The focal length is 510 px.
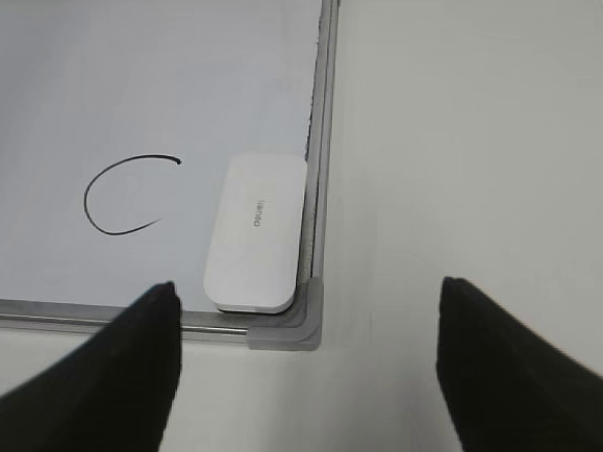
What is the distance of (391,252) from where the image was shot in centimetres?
37.9

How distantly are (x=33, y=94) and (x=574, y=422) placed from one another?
0.53 metres

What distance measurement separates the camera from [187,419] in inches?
12.50

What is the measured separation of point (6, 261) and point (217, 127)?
7.57 inches

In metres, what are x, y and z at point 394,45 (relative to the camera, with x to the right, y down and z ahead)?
(0.096, -0.187, 0.523)

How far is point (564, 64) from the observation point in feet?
1.63

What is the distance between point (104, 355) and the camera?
8.6cm

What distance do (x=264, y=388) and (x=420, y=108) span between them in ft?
0.94

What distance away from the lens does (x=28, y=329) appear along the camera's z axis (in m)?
0.35

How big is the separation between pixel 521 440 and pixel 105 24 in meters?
0.58

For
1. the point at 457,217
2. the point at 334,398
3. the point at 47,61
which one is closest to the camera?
the point at 334,398

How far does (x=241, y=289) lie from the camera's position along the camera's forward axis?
12.88 inches

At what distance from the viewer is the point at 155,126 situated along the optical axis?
45.4 centimetres

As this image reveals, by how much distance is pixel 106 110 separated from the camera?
0.47 metres

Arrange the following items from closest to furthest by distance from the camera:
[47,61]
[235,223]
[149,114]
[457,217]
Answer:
[235,223], [457,217], [149,114], [47,61]

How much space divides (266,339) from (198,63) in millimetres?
302

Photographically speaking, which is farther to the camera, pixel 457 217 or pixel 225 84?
pixel 225 84

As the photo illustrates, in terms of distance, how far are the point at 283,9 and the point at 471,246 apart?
34.0 cm

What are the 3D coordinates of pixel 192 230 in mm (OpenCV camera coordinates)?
(-82, 3, 387)

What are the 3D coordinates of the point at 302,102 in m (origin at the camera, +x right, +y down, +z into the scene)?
(0.001, -0.113, 0.464)

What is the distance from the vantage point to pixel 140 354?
0.09 m

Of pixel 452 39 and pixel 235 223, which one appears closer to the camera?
pixel 235 223
